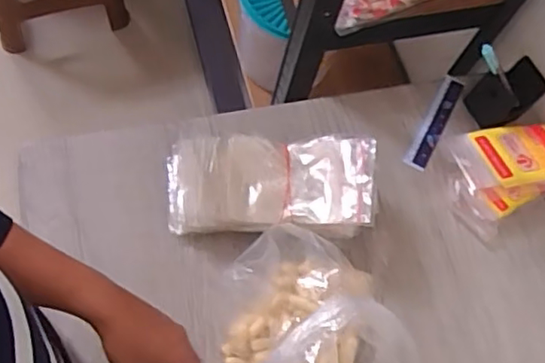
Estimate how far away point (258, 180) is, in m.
0.656
